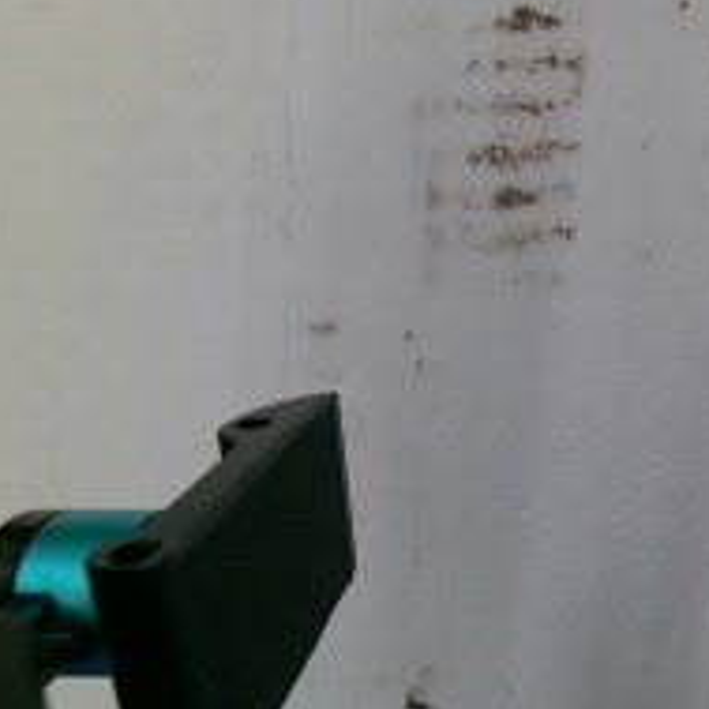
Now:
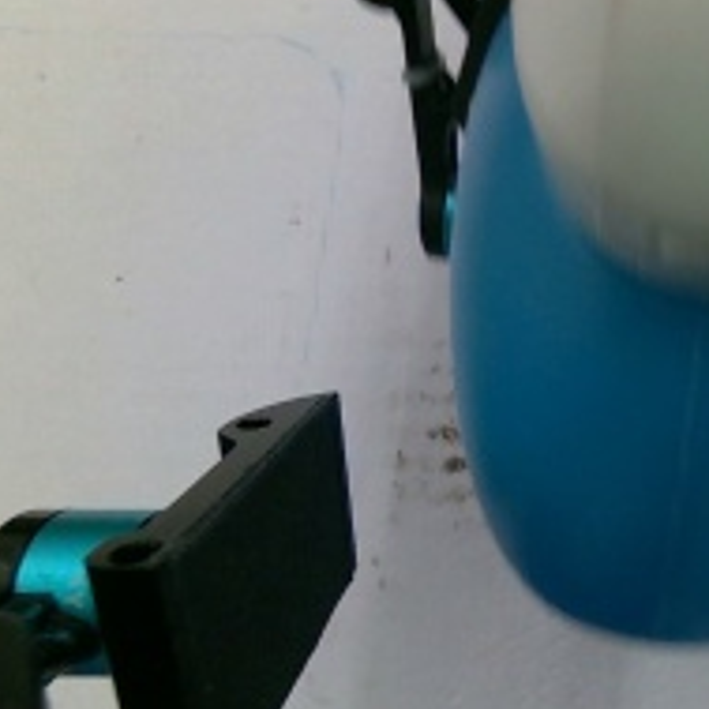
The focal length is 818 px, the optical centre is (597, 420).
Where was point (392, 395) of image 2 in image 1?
[414, 105]
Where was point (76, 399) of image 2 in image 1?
out of view
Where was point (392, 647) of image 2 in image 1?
[439, 447]
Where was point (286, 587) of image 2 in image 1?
on the gripper
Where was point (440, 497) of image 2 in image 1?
[491, 243]
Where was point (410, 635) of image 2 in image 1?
[462, 431]
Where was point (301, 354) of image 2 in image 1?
[285, 54]
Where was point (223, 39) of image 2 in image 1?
out of view
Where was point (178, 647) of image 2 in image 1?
on the gripper
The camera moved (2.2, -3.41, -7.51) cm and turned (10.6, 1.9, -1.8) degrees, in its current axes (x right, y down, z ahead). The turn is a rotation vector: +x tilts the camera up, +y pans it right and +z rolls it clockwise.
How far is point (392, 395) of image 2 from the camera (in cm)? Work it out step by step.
In image 1: (414, 105)
Lens distortion: small
With the camera's turn undone = (414, 105) rotated by (-10.6, -1.9, 1.8) degrees = (403, 262)
Parallax in y = 262 − 395 = -133 px
Pixels from centre = 262 − 420 = -158 px
Depth = (focal length × move down − pixels from centre × move ahead) ÷ parallax = (818 × (-3.41) − (-158) × (-7.51)) ÷ (-133) = (-2789.38 − 1186.58) ÷ (-133) = -3975.96 ÷ (-133) = 29.9 cm
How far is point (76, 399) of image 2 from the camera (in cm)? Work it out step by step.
In image 1: out of view, so can't triangulate
Estimated depth ≈ 30.2 cm
